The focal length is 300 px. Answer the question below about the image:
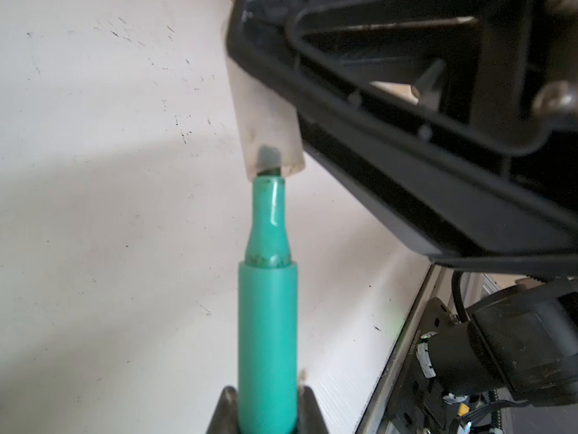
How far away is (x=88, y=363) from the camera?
0.567 ft

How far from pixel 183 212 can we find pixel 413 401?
0.282 meters

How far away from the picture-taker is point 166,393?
0.188m

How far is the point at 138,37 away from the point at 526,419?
26.67 inches

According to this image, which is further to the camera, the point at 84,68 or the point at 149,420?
the point at 84,68

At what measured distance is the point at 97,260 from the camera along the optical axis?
209 mm

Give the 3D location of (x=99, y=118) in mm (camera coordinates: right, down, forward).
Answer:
(-185, -89, 282)

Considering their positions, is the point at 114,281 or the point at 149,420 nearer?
the point at 149,420

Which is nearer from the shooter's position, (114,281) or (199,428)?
(199,428)

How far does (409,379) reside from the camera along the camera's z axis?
0.307 m

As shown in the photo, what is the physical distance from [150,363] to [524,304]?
305 mm

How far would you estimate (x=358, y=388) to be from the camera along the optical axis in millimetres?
280

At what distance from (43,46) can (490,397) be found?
61.2 cm

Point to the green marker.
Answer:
(267,310)

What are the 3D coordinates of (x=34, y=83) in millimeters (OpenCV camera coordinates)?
(-234, -114, 263)

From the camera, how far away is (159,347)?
0.201 metres

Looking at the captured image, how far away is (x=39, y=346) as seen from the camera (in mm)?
164

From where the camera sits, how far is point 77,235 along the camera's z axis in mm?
211

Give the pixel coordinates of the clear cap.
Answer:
(269, 129)
